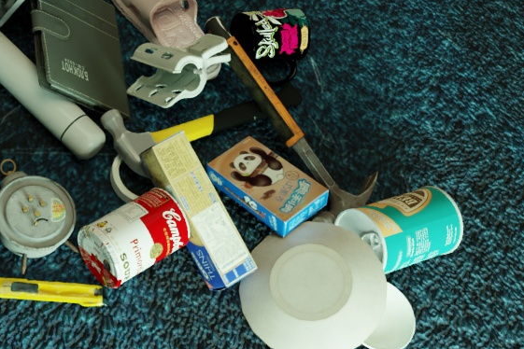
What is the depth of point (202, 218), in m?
1.09
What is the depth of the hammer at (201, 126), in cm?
123.7
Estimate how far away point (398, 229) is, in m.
1.13
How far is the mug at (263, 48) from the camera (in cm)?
132.5
